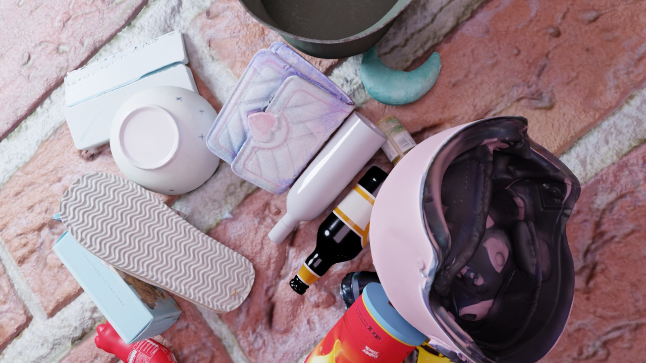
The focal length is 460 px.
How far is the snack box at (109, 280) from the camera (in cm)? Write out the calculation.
Endpoints: (66, 230), (151, 337)
Real size ≈ 18.2 cm
Size in the image = √((151 - 66)² + (337 - 230)²) = 137 px
Depth = focal length · real size / size in the image = 460 · 18.2 / 137 = 61.1 cm
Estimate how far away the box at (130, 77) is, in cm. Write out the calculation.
Endpoints: (65, 118), (189, 69)
Real size ≈ 19.6 cm
Size in the image = √((189 - 65)² + (118 - 69)²) = 133 px
Depth = focal length · real size / size in the image = 460 · 19.6 / 133 = 67.8 cm
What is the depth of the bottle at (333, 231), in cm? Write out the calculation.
Endpoints: (387, 174), (290, 287)
Real size ≈ 18.5 cm
Size in the image = √((387 - 290)² + (287 - 174)²) = 149 px
Depth = focal length · real size / size in the image = 460 · 18.5 / 149 = 57.1 cm
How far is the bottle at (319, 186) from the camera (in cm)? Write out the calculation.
Endpoints: (371, 123), (272, 242)
Real size ≈ 19.4 cm
Size in the image = √((371 - 272)² + (242 - 123)²) = 155 px
Depth = focal length · real size / size in the image = 460 · 19.4 / 155 = 57.6 cm
